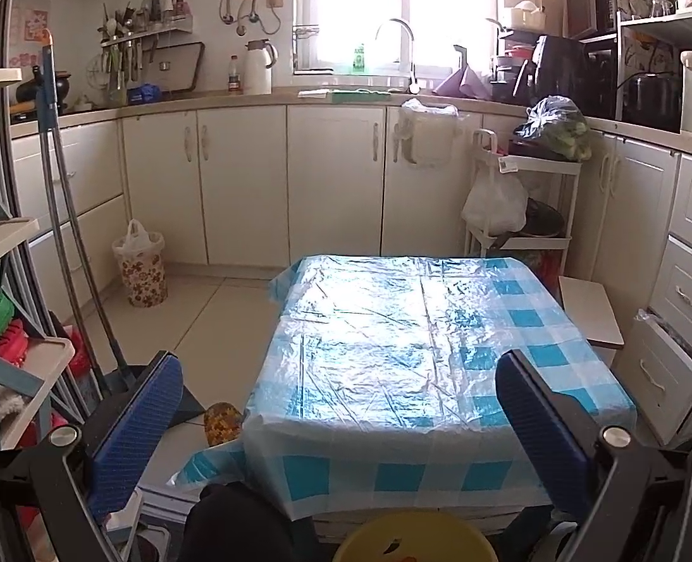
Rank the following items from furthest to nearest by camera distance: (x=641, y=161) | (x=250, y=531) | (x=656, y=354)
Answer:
(x=641, y=161)
(x=656, y=354)
(x=250, y=531)

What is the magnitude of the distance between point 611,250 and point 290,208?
47.45 inches

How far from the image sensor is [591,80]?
1.19 m

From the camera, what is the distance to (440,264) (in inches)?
32.14

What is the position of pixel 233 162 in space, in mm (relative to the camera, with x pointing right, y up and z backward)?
(-442, 460, -1437)

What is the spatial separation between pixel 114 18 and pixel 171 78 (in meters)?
0.55

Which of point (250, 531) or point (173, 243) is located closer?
point (250, 531)

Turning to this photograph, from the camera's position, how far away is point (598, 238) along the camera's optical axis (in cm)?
113.9

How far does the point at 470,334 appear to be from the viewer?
588 mm

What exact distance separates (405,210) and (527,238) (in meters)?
0.49

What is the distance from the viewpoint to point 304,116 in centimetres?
134.8

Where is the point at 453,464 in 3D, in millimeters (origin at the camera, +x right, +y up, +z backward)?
(128, -222, -416)

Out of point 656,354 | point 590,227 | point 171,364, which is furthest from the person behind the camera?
point 590,227

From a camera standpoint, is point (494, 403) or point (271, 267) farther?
point (271, 267)

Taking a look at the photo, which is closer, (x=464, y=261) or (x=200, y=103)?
(x=464, y=261)

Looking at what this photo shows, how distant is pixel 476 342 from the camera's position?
1.872 ft

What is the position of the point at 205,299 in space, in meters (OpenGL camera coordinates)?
(-0.572, -0.084, -1.516)

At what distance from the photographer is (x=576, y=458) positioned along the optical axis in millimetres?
68

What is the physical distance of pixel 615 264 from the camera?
1.04m

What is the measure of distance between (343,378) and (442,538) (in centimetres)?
30.6

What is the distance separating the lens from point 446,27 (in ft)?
5.39

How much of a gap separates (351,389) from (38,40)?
6.843 feet

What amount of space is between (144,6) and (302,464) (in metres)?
2.26
